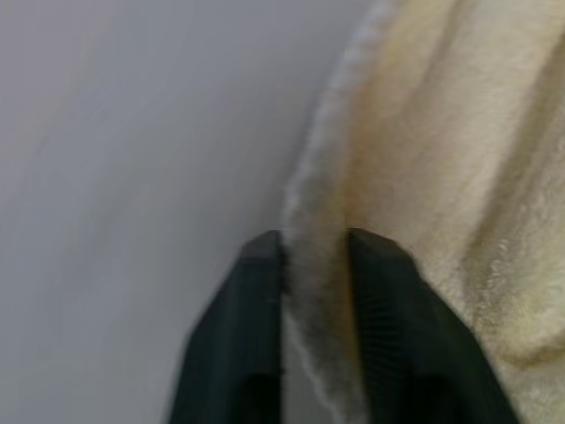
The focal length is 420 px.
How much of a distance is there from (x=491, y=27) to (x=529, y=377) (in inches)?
3.22

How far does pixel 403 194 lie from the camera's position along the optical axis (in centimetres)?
10.2

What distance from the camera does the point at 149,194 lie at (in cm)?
16.6

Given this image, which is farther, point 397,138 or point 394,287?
point 397,138

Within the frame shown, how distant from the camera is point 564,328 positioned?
8.8cm

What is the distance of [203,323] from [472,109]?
0.080 metres

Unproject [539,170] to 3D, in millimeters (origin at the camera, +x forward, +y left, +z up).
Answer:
(94, -58, 9)

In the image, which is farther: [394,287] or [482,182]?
[482,182]

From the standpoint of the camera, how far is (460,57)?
0.344 ft

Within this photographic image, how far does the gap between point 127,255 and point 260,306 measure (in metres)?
0.107

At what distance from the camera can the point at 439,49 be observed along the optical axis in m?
0.107

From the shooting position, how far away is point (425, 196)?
0.101 meters

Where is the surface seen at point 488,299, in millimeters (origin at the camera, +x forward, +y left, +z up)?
(93, -45, -19)

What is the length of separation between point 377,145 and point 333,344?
49 mm

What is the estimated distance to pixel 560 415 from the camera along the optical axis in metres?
0.084

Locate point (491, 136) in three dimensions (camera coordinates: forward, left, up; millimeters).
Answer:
(100, -49, 18)

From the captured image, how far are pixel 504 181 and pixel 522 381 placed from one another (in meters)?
0.043

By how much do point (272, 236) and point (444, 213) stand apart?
4.4 centimetres

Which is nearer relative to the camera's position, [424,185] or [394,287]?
[394,287]

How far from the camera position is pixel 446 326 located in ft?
0.222

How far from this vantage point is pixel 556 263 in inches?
3.53
